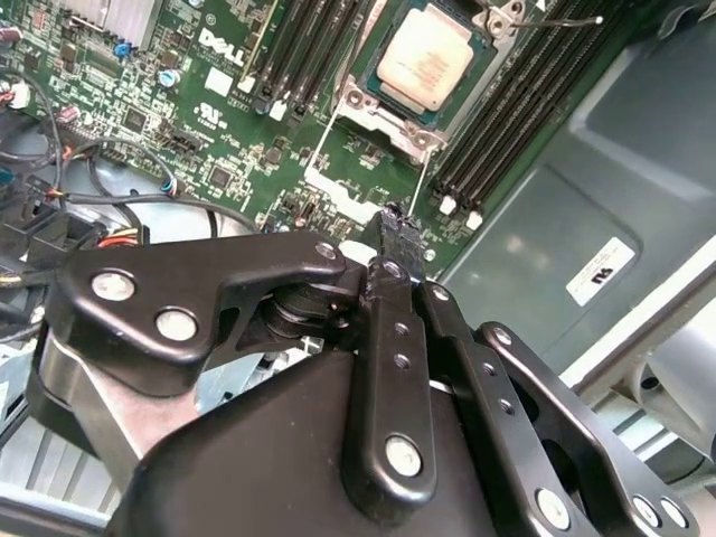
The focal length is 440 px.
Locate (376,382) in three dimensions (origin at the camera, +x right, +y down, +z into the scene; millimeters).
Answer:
(3, 20, 75)

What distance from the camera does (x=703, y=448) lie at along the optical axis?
314 mm

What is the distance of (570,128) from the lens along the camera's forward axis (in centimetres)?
25.7

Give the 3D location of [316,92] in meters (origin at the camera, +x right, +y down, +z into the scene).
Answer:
(-0.023, -0.100, 0.255)

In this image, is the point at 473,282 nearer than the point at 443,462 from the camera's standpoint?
No

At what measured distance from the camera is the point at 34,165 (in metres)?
0.260

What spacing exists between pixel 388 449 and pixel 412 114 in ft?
0.741

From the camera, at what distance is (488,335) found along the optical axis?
0.391 ft

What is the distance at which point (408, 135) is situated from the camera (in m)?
0.262

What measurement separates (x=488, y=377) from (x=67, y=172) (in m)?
0.290

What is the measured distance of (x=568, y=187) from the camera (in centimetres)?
23.3

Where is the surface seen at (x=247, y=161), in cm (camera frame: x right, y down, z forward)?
(-6.8, -6.5, 27.7)

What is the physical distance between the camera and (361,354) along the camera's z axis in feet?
0.282

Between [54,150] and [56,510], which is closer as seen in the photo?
[56,510]

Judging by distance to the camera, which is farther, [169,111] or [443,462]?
[169,111]

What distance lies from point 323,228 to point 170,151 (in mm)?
107

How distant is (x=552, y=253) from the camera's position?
0.220 m

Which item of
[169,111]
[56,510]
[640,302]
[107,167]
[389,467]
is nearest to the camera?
[389,467]

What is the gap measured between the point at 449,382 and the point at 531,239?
168 millimetres

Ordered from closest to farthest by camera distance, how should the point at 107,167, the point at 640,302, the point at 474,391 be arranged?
the point at 474,391, the point at 640,302, the point at 107,167

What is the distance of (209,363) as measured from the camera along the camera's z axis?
9.5cm

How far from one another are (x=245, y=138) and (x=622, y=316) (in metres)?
0.220

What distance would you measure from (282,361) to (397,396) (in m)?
0.246
